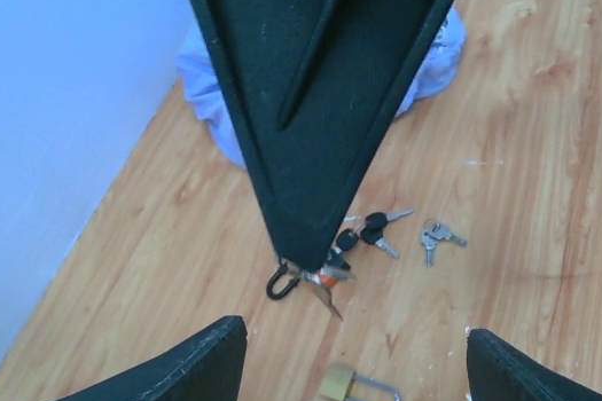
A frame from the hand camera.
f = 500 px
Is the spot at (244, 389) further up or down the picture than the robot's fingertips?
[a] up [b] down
b
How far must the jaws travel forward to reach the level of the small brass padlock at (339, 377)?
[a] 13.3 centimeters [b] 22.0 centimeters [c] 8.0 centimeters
a
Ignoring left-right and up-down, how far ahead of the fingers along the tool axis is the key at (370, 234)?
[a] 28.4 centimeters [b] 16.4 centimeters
a
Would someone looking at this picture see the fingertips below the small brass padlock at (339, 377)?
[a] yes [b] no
b
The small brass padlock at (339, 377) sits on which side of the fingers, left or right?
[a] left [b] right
a
